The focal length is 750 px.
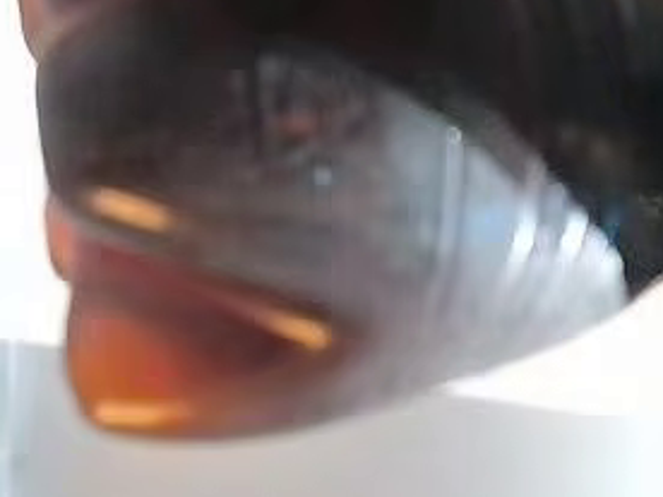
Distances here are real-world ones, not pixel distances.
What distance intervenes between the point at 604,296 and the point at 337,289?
31mm

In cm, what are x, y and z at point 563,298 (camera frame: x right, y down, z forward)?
(2.5, 0.5, 8.1)

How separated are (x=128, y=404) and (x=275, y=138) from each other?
3.1 centimetres

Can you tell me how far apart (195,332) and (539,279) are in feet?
0.118

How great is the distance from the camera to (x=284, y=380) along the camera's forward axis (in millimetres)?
77

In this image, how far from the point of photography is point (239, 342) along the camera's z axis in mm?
76

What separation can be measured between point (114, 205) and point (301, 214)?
17mm

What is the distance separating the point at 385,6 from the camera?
0.071m

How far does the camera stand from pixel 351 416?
0.084 m

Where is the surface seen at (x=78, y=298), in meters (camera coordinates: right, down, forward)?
(-0.027, 0.005, 0.080)

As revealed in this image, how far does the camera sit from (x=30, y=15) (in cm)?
8.9

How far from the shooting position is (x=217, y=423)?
78 mm

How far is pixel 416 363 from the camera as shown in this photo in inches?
3.12

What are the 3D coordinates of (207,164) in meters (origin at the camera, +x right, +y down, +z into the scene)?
(-0.011, -0.008, 0.069)

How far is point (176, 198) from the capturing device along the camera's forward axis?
69mm

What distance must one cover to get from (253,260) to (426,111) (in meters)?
0.022

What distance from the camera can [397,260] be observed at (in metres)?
0.073
